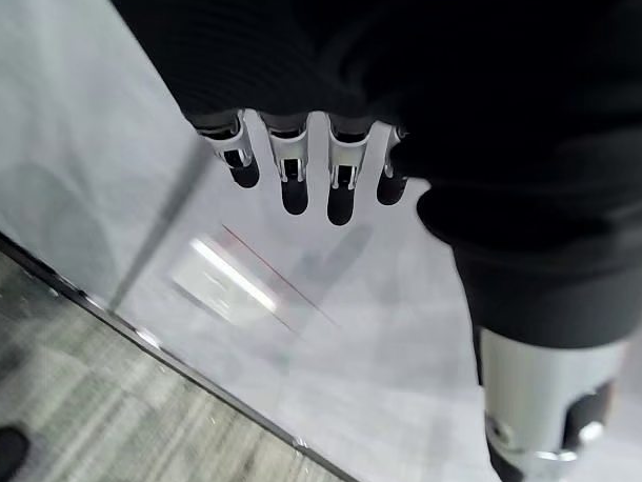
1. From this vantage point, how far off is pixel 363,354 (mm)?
301 millimeters
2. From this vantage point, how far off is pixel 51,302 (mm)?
526 millimeters
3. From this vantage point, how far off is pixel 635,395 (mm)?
199 millimeters
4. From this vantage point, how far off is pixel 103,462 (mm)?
487 millimeters
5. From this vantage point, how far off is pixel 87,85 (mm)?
217 millimeters
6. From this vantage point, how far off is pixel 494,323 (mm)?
71 millimeters
